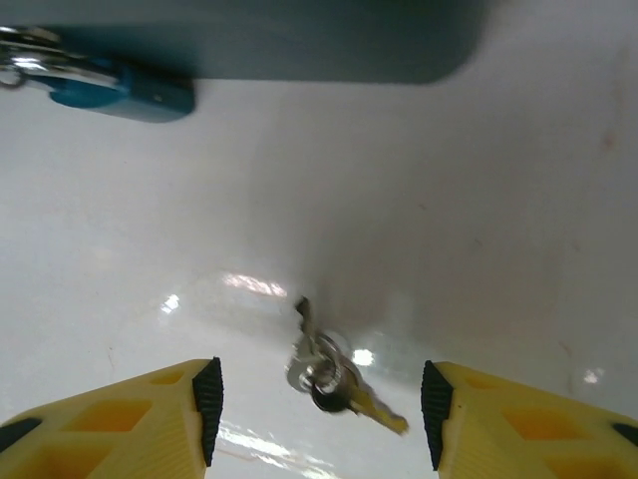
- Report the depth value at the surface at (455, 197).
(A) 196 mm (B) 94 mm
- (B) 94 mm
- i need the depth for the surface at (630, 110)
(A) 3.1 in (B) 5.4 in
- (A) 3.1 in
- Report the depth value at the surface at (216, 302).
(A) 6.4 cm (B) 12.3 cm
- (B) 12.3 cm
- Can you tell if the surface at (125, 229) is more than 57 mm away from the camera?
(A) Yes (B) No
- (A) Yes
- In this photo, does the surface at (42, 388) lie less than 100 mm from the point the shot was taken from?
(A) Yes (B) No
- (B) No
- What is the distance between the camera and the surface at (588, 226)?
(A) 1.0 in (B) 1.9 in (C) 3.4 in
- (C) 3.4 in
